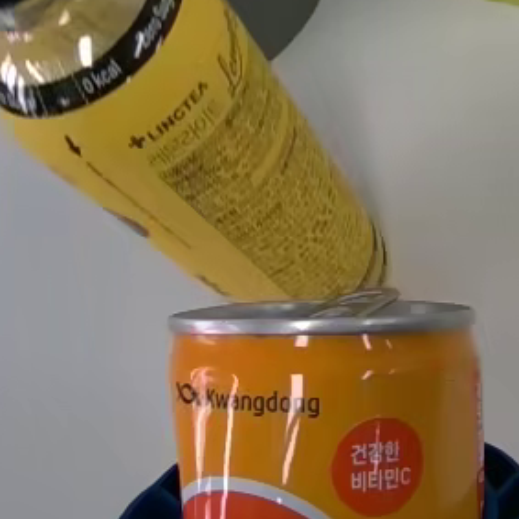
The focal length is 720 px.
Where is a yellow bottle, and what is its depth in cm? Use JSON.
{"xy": [136, 79], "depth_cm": 15.6}
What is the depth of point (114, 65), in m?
0.154
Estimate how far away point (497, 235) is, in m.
0.290
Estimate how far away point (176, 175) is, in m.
0.177
